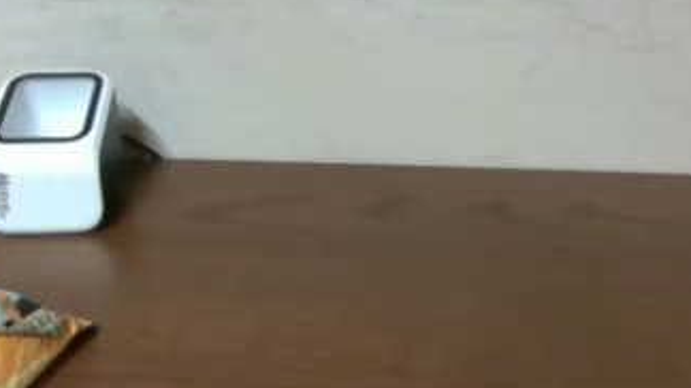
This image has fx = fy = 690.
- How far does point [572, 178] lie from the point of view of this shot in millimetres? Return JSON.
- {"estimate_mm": 594}
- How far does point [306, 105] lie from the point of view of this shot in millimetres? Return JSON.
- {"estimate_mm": 597}
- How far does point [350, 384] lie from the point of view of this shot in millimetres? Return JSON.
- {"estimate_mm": 354}
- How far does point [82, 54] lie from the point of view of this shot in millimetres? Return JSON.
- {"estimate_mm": 588}
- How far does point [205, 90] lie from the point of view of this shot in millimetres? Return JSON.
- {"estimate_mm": 596}
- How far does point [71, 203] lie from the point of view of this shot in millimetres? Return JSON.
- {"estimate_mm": 482}
